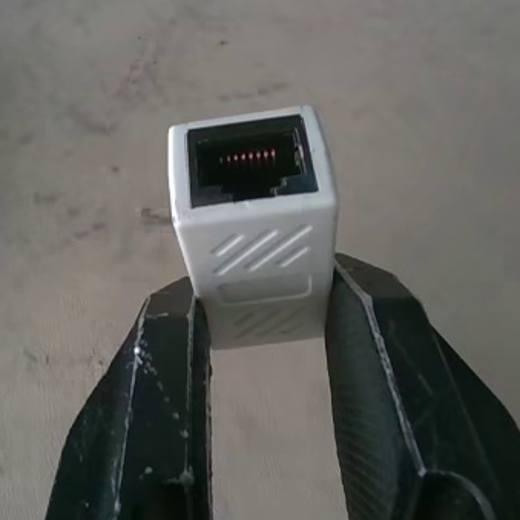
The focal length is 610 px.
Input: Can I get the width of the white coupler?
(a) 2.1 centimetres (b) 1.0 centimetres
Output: (a) 2.1 centimetres
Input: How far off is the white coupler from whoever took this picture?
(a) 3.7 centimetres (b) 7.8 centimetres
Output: (b) 7.8 centimetres
